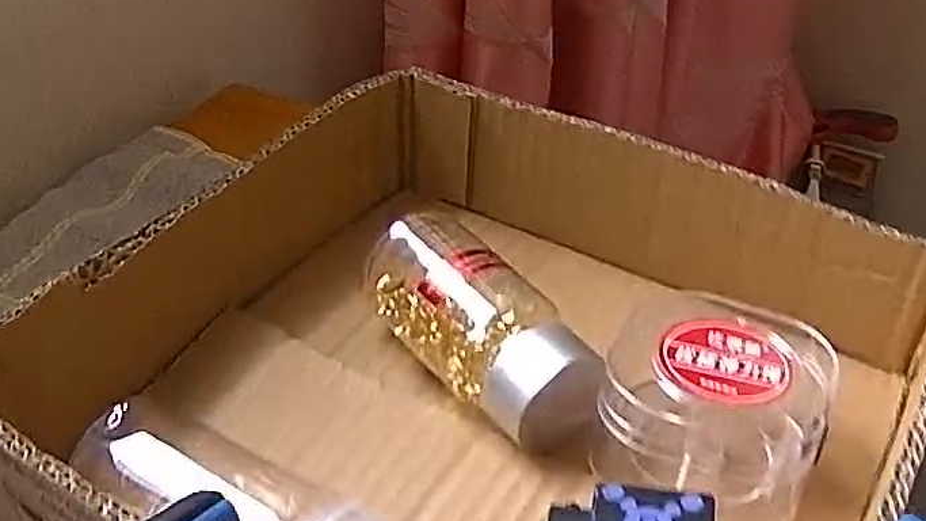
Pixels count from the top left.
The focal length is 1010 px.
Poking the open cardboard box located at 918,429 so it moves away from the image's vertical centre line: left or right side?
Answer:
Left.
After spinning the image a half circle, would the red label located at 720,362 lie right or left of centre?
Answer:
Left.
